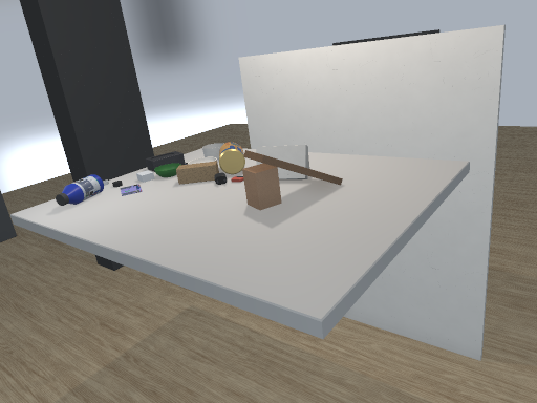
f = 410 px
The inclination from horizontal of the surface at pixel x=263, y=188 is 90 degrees.
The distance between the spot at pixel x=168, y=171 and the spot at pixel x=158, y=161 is 0.12 m.
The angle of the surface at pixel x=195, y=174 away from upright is 0 degrees.
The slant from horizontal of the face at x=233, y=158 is 90 degrees.
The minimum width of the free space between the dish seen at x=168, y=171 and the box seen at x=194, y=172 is 0.05 m.
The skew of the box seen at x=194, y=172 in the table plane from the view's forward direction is 88 degrees.
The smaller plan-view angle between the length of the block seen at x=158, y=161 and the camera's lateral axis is 37 degrees.
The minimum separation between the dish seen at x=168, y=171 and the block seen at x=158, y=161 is 0.04 m.
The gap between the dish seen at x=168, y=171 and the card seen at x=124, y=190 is 0.06 m.
